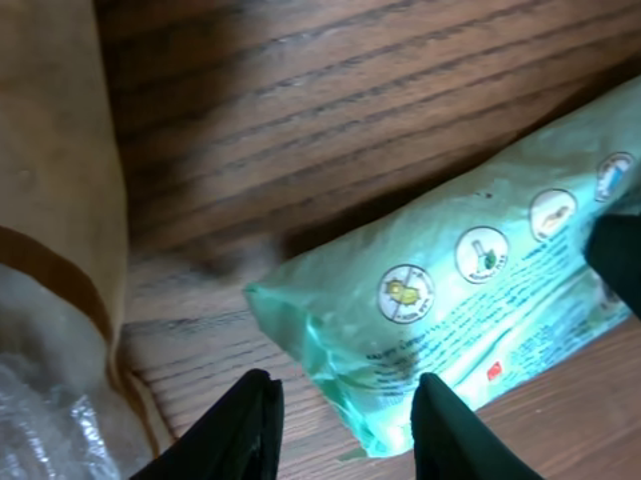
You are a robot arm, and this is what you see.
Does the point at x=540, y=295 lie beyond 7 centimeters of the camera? yes
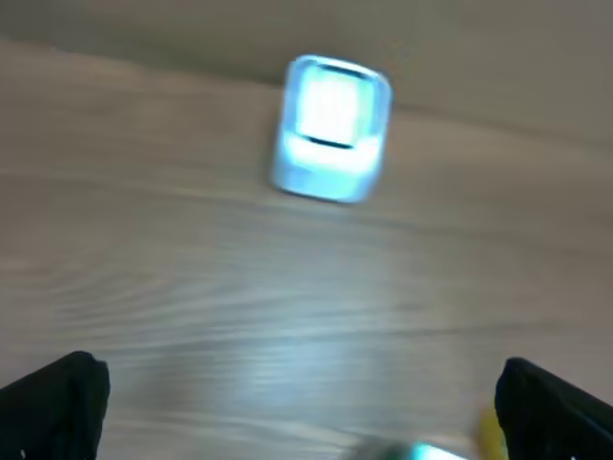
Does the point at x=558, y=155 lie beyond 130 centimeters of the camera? no
